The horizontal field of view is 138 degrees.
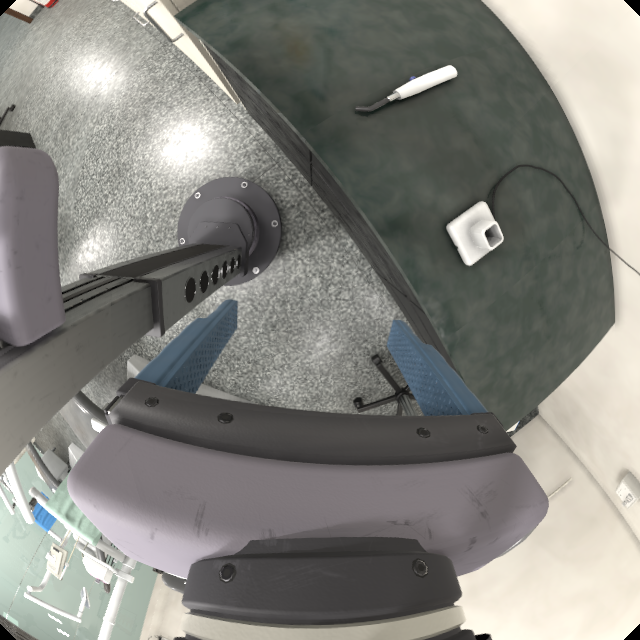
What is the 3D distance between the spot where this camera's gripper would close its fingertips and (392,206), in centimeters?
26.3

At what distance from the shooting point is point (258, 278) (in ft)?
3.820

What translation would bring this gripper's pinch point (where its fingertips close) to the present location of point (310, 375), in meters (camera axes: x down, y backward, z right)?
(0.283, -1.141, -0.045)

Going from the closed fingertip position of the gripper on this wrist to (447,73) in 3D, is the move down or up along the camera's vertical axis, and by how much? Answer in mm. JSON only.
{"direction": "up", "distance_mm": 400}

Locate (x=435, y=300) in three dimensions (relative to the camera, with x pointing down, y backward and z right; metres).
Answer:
(-0.033, -0.422, 0.196)

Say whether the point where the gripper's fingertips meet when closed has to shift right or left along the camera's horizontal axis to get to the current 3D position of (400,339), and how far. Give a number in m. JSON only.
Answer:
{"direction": "right", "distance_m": 0.063}

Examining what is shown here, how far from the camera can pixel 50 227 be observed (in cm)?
15.3

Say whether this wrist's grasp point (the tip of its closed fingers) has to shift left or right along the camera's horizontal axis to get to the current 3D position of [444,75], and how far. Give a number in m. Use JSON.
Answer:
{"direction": "right", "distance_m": 0.203}

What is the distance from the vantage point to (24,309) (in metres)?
0.136

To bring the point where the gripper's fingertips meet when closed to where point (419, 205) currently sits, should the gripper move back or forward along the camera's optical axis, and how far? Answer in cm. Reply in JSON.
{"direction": "forward", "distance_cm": 15.8}

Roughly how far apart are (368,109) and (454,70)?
7.27 inches

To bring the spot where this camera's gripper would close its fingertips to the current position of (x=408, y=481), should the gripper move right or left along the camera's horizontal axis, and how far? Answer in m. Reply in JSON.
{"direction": "right", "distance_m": 0.025}

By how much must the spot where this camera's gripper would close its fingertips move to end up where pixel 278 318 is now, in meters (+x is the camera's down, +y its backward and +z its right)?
(-0.010, -1.026, -0.190)

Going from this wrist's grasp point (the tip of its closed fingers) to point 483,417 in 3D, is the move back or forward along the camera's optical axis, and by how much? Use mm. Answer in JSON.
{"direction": "back", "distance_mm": 128}

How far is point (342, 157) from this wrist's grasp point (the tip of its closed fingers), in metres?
0.278

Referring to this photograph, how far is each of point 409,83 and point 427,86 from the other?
0.032m

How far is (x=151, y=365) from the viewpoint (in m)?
0.099

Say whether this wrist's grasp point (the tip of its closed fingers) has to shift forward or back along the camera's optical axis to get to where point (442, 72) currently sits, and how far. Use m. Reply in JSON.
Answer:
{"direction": "forward", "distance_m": 0.052}

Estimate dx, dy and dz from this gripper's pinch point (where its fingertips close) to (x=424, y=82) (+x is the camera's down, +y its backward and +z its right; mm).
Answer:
(-369, -62, 165)

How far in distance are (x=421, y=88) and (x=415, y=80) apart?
1.6 cm
